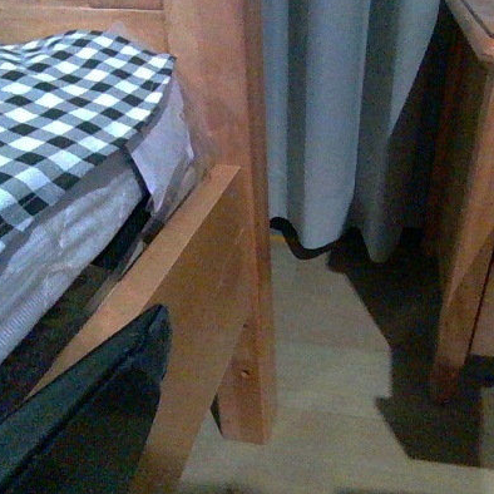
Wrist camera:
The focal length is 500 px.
**Question:** how far the checkered mattress at [20, 119] from gripper fingers
(a) 11.2cm
(b) 5.3cm
(c) 23.9cm
**Answer:** c

